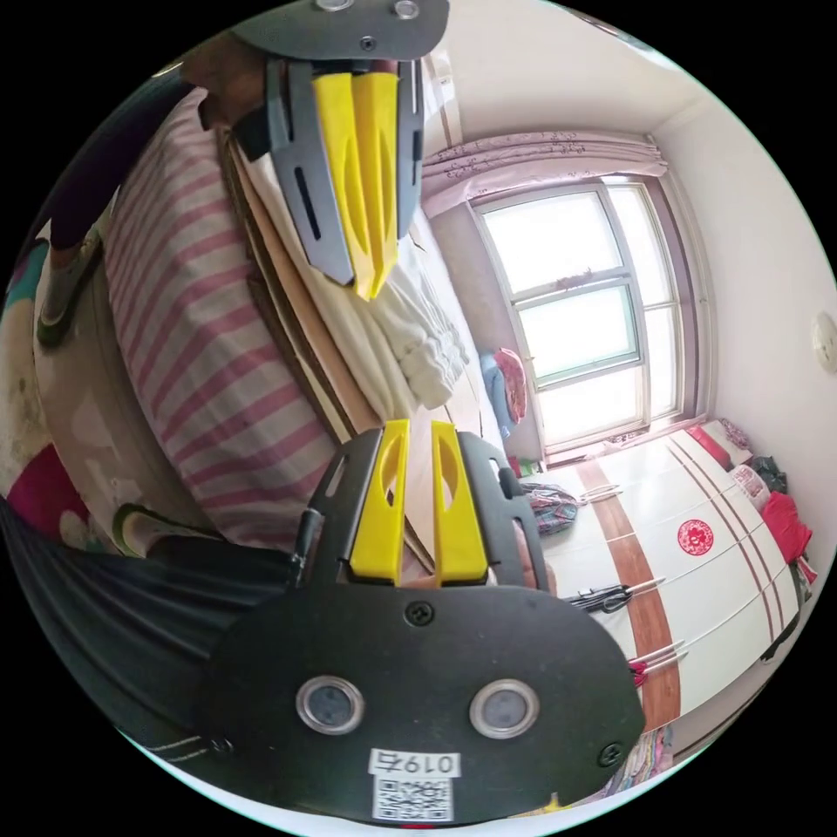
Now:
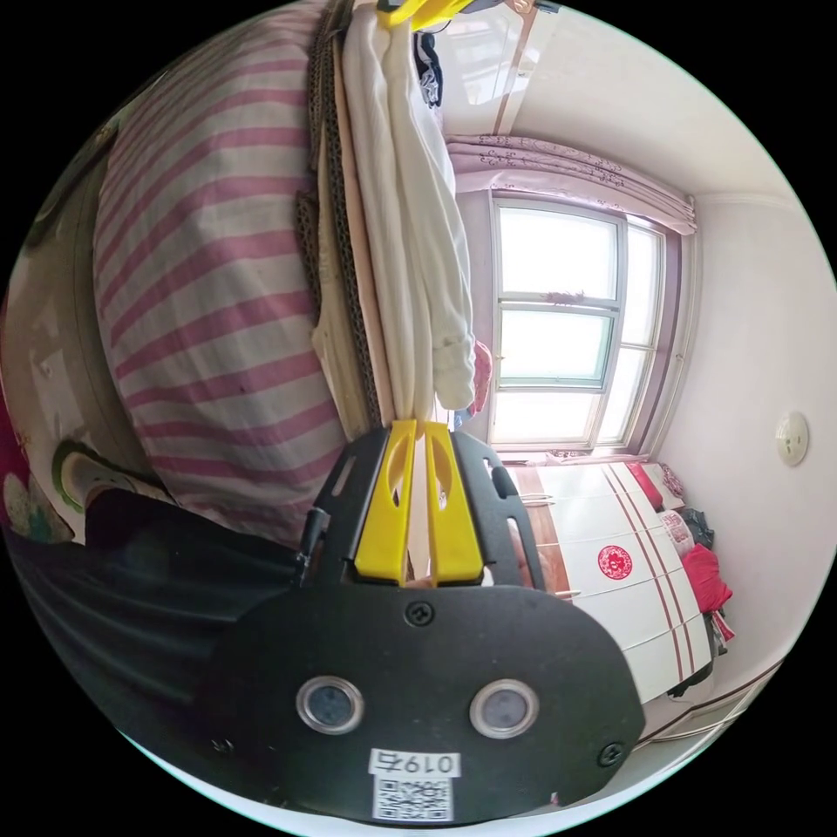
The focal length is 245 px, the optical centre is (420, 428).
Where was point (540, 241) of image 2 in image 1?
[532, 233]
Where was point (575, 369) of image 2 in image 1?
[608, 348]
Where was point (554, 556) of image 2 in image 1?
[631, 547]
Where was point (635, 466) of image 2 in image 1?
[695, 429]
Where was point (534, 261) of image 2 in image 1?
[533, 254]
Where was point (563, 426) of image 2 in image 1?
[614, 410]
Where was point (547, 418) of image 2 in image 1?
[595, 406]
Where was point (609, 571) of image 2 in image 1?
[691, 548]
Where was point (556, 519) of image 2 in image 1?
[628, 507]
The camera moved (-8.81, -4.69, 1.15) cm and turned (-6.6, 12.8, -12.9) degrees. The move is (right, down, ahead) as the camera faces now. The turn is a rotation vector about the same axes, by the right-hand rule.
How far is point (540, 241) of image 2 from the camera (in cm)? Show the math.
Same point in image 1: (532, 233)
Lens distortion: too large to triangulate
Depth: about 212.0 cm
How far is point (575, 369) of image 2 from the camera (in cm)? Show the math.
Same point in image 1: (608, 348)
Lens distortion: too large to triangulate
Depth: about 292.9 cm
